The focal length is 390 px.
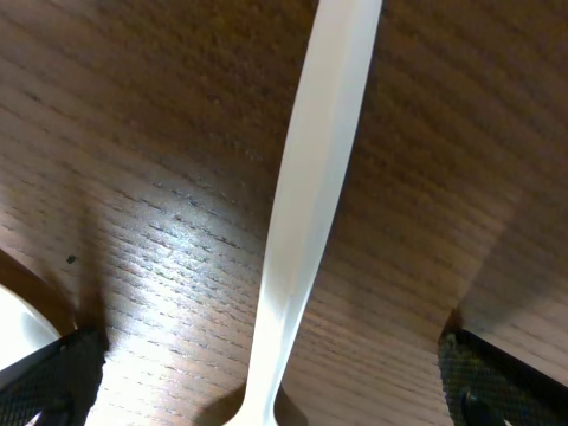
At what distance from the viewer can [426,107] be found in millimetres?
65

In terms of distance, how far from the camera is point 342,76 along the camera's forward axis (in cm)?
6.2

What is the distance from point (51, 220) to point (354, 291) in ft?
0.215

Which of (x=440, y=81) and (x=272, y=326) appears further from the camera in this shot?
(x=272, y=326)

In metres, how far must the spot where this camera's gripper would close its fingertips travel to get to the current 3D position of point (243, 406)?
0.024

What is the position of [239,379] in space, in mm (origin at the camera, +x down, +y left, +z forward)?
(45, 12, 102)

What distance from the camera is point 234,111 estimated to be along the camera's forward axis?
0.210 ft

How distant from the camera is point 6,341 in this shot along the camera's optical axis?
0.290ft

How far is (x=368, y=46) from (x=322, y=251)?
1.57 inches

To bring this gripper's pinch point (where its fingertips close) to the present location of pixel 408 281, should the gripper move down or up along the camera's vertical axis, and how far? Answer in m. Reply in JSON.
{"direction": "up", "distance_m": 0.019}

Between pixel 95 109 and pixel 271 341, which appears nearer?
pixel 95 109

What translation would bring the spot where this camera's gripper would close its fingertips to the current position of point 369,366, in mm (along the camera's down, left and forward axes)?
(7, -28, 7)

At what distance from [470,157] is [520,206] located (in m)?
0.017

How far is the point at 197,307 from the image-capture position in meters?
0.088

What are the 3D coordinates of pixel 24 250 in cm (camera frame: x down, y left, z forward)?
(0.8, 5.4, 7.7)

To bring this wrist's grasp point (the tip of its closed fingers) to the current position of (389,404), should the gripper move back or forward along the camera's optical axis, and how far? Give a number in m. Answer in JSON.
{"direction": "forward", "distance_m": 0.017}

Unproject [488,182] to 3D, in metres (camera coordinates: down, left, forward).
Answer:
(-0.006, -0.038, 0.074)

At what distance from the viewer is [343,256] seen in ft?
0.268

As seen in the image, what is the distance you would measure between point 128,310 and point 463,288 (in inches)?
3.03

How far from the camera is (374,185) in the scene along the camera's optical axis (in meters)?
0.073

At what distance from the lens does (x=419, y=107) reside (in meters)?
0.065

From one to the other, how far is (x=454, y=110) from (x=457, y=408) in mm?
66

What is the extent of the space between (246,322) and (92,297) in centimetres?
3.6

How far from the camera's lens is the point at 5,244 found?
3.00 inches

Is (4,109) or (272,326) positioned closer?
(4,109)
